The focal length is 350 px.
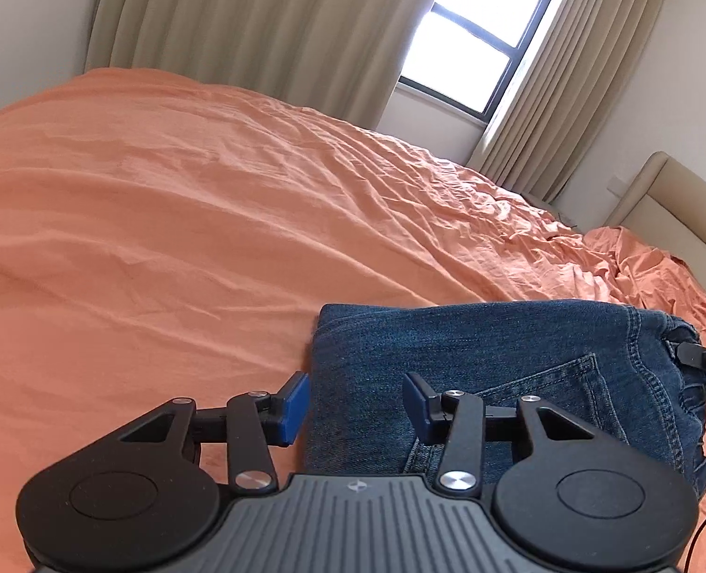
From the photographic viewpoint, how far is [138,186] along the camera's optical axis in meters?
0.290

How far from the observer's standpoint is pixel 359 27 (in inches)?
44.81

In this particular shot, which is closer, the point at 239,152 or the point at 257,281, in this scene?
the point at 257,281

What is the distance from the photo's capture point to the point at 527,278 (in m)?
0.521

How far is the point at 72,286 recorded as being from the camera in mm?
190

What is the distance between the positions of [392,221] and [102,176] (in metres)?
0.356

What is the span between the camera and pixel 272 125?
630mm

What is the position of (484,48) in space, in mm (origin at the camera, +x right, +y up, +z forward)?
(685, 1262, 1436)

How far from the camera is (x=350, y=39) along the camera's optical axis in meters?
1.166

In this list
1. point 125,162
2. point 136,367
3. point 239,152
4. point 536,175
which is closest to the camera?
point 136,367

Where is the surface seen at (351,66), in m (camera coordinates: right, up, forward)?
(-0.008, 0.929, 1.267)

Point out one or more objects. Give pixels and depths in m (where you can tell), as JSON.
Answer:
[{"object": "bed", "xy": [168, 218], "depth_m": 0.286}, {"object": "jeans", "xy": [495, 357]}]

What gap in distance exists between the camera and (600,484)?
0.048 meters

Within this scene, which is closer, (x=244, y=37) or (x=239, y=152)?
(x=239, y=152)

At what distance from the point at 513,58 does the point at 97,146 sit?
6.370ft

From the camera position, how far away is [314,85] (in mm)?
1305

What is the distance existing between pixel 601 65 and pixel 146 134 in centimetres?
210.2

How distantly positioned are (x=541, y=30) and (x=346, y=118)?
113.8 cm
